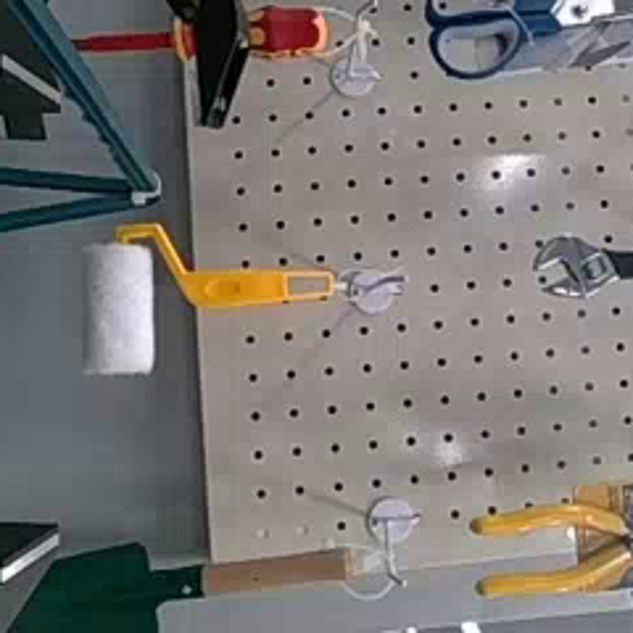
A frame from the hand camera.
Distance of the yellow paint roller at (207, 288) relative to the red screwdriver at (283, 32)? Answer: 7 inches
